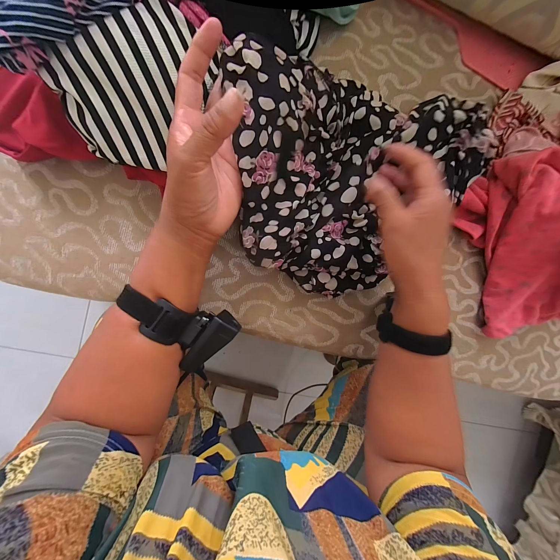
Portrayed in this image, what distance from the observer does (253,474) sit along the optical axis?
23.6cm

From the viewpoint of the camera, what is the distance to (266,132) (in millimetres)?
220

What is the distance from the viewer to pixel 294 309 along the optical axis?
34.2 cm

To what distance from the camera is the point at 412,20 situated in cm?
34.3

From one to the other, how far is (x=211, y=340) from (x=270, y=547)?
0.162 metres

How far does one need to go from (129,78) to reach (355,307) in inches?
14.09

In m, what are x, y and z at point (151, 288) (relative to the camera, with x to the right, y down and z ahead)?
(-0.116, 0.008, 0.213)

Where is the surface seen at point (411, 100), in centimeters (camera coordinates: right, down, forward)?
(19.1, -26.0, 34.5)

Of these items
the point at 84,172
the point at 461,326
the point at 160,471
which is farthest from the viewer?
the point at 461,326

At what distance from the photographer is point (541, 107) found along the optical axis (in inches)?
14.69

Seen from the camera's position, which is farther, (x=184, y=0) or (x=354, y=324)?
(x=354, y=324)

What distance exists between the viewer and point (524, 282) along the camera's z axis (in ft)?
1.091

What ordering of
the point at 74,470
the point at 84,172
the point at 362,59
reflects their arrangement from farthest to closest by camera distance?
the point at 362,59 → the point at 84,172 → the point at 74,470

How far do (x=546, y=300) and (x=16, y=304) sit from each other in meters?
1.530

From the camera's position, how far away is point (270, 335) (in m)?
0.354

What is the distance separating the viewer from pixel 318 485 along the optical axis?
0.809 feet

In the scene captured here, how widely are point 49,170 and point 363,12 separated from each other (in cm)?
47.2

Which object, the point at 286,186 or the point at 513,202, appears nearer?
the point at 286,186

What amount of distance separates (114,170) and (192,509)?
0.367m

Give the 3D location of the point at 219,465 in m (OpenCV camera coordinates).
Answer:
(-0.078, 0.239, 0.306)

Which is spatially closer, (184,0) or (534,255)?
(184,0)

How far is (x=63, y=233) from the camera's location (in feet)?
1.003

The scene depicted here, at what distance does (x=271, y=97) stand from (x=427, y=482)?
1.277ft
